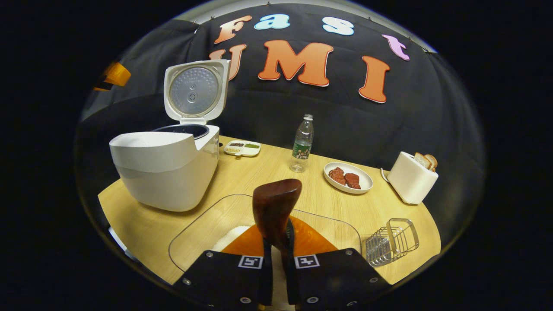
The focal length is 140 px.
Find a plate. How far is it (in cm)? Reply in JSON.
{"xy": [246, 151], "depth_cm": 56.7}
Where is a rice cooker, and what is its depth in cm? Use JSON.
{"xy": [166, 158], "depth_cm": 16.7}
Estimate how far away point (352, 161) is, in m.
0.652
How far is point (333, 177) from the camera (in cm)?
43.1
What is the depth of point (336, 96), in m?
0.541
